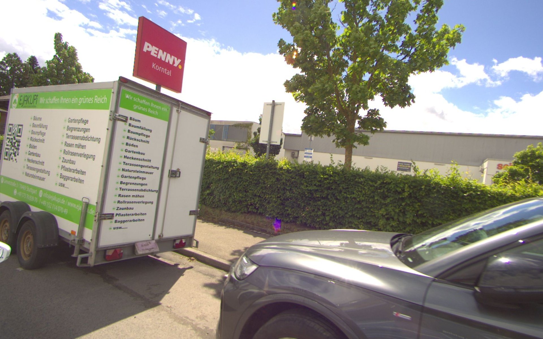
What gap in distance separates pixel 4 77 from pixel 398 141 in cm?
9266

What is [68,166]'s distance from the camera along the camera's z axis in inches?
136

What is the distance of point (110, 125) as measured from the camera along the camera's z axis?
3046 millimetres

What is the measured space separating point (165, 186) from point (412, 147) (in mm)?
39374

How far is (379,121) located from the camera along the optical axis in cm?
663

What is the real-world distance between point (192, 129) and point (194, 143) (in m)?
0.20

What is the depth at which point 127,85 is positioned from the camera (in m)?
3.15

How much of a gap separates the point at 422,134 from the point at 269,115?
34811mm

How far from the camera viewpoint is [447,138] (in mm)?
35331

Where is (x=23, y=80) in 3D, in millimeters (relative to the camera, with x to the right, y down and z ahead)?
(-64155, -23957, 71883)

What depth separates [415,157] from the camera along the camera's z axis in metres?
37.1

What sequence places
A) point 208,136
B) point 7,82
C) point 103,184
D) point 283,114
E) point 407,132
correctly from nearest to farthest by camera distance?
1. point 103,184
2. point 208,136
3. point 283,114
4. point 407,132
5. point 7,82

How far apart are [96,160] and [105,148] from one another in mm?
205

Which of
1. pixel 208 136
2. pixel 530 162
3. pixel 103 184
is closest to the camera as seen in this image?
pixel 103 184

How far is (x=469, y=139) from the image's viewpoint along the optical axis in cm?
3417

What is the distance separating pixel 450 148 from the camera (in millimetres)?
35098

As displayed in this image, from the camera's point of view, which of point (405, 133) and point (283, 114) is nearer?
point (283, 114)

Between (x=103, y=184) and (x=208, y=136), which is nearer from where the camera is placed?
(x=103, y=184)

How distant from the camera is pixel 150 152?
11.6ft

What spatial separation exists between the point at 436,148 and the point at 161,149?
3944cm

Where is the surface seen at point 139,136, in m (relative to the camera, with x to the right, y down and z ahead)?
(-1.59, -0.47, 3.34)

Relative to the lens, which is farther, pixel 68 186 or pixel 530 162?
pixel 530 162

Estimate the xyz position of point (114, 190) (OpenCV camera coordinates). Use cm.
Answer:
(-180, 15, 318)
